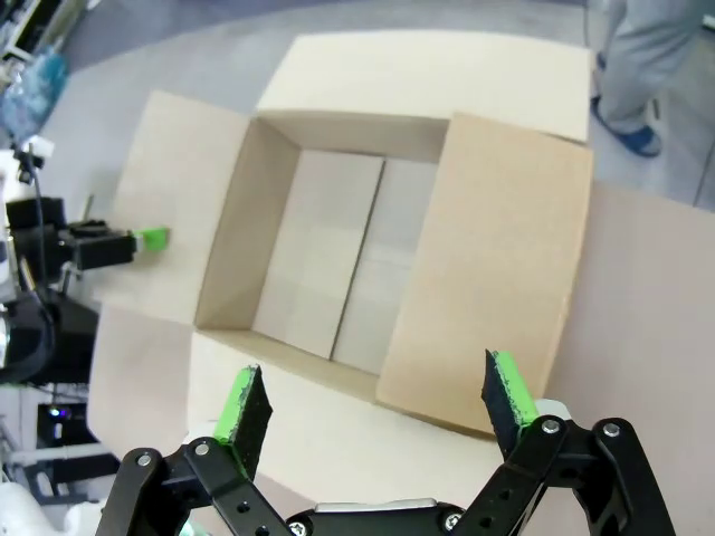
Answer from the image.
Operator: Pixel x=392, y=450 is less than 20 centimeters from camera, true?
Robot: No.
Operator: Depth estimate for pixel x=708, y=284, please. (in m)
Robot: Approximately 0.313 meters.
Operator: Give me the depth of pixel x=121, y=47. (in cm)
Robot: Approximately 300.0 centimeters.
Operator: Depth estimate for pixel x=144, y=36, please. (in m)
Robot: Approximately 2.799 meters.
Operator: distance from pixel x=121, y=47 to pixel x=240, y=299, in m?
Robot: Approximately 3.940 meters.
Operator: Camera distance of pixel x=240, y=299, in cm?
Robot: Approximately 54.1 centimeters.
